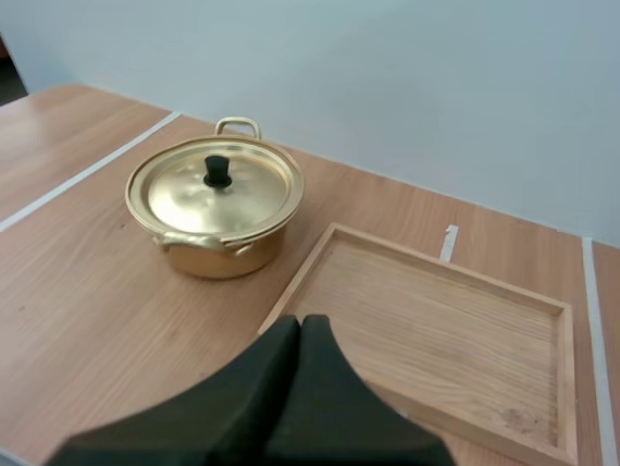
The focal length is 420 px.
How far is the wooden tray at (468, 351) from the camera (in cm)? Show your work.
Physical span ≈ 25.9 cm
Edges: (293, 279), (574, 396)
Span in the image = √((574 − 293)² + (396 − 279)²) = 304 px
Distance = focal length × physical span / span in the image = 420 × 25.9 / 304 = 35.8 cm
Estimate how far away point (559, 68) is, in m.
0.428
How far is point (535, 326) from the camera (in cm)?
40.7
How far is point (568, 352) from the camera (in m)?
0.371
